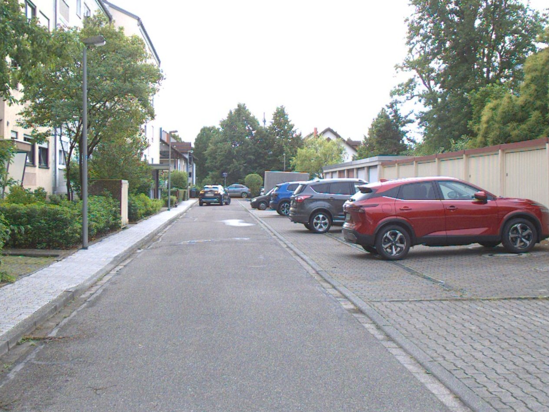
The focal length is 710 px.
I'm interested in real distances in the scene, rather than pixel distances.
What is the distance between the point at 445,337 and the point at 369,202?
25.9 feet

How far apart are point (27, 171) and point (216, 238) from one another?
12.9 meters

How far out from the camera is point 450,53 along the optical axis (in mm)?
54305

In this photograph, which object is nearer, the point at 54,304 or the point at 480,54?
the point at 54,304

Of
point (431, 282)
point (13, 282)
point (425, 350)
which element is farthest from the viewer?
point (431, 282)

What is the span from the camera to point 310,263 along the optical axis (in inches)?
547

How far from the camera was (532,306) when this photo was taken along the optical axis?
896 cm

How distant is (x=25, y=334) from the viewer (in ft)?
23.4

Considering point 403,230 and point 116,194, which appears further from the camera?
point 116,194

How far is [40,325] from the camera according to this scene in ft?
25.4

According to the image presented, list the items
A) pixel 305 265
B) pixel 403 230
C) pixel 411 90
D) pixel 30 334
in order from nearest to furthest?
pixel 30 334 → pixel 305 265 → pixel 403 230 → pixel 411 90

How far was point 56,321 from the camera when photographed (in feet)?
26.5

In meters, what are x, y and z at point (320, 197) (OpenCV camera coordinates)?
(1.49, -0.27, 23.18)

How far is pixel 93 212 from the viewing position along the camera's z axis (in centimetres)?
1706

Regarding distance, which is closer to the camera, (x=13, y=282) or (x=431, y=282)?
(x=13, y=282)

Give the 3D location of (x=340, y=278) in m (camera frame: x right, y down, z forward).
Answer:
(1.06, 1.13, 11.70)

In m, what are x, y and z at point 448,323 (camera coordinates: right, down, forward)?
(1.90, 1.22, 7.90)

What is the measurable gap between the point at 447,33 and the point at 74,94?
35389 mm

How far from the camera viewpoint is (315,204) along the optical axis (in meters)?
23.2

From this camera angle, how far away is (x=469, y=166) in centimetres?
2298

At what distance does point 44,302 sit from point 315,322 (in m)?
3.36

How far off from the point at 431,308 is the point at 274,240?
35.6ft

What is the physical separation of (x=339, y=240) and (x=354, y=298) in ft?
33.4
